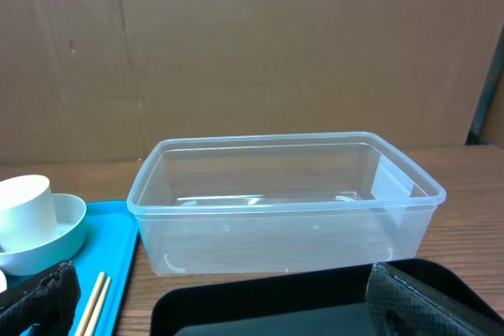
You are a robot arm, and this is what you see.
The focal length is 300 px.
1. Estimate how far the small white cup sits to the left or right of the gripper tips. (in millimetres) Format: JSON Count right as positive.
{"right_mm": -242}
